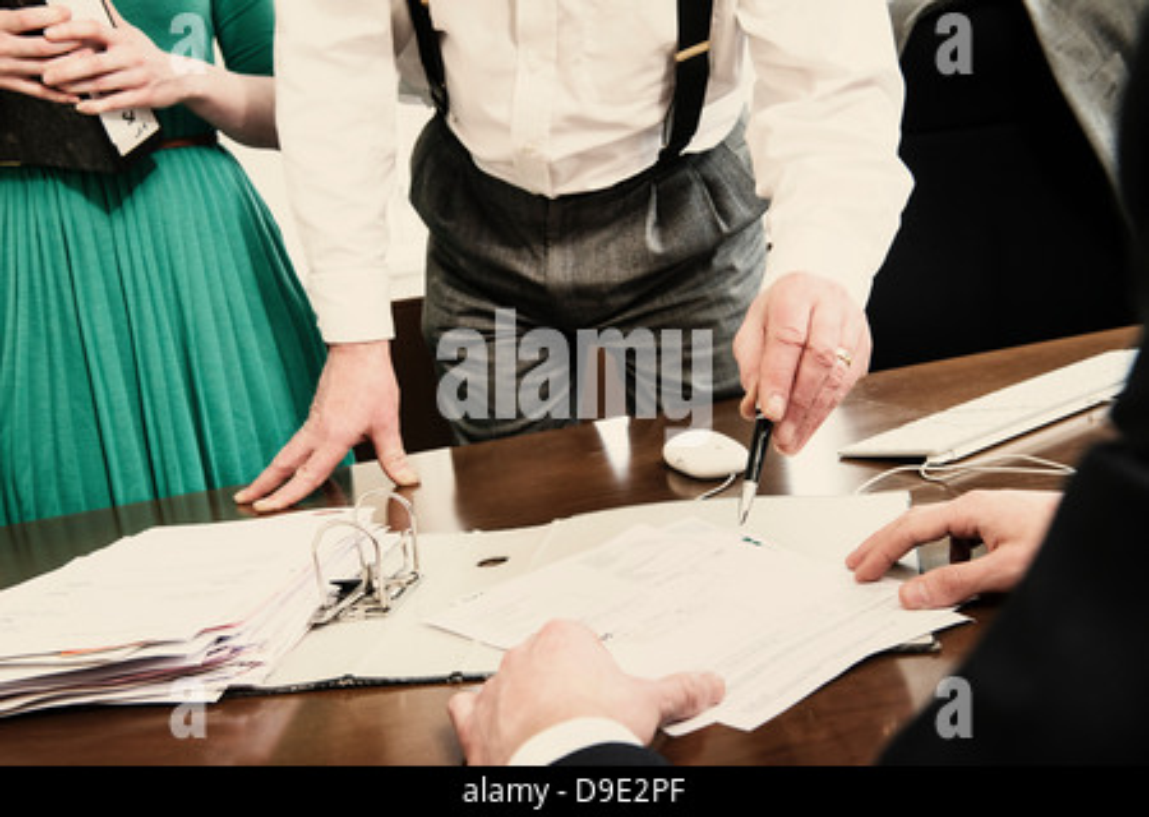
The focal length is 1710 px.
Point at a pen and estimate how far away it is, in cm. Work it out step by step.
Location: (754, 463)
Endpoints: (741, 524), (764, 417)
Apparent size = √((764 − 741)² + (524 − 417)²) = 109 px
True size ≈ 8.8 cm
Distance = focal length × true size ÷ apparent size = 1710 × 8.8 ÷ 109 = 138.1 cm
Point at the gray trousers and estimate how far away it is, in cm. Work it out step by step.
Location: (585, 289)
Endpoints: (425, 305), (762, 271)
Apparent size = √((762 − 425)² + (305 − 271)²) = 339 px
True size ≈ 35.9 cm
Distance = focal length × true size ÷ apparent size = 1710 × 35.9 ÷ 339 = 181.1 cm
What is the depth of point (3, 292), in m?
1.80
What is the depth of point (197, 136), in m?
1.90
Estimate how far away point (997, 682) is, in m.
0.71
